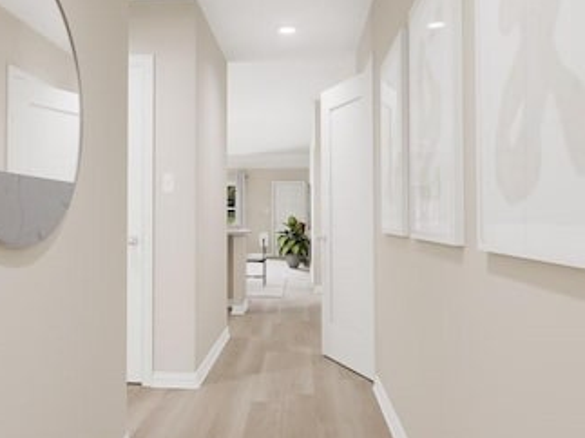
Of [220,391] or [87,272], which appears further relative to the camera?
[220,391]

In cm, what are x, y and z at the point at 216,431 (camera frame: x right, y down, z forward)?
(-38, 105, 304)

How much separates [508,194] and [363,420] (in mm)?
2199

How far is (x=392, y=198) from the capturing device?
312cm

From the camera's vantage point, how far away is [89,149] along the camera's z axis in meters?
2.20

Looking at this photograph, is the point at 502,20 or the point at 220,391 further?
the point at 220,391

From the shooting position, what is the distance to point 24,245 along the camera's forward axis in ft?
5.34

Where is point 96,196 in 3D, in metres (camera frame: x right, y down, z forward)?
(-0.74, -0.09, 2.27)

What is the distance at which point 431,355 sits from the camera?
226 centimetres

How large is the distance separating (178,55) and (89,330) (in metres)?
2.12

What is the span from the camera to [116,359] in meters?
2.56

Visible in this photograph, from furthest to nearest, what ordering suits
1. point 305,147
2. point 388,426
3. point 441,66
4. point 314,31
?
point 305,147 → point 314,31 → point 388,426 → point 441,66

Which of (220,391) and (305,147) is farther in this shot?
(305,147)

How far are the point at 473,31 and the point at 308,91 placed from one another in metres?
5.58

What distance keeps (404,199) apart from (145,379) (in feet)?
6.64

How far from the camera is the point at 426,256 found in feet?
7.81

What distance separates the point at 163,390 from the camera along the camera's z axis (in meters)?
3.73

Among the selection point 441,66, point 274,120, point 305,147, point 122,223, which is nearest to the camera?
point 441,66

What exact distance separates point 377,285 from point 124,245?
176cm

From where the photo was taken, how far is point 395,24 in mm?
3047

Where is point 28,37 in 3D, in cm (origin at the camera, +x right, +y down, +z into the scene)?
(-75, -51, 167)

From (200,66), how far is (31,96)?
240 cm

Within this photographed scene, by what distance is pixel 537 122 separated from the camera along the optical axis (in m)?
1.20
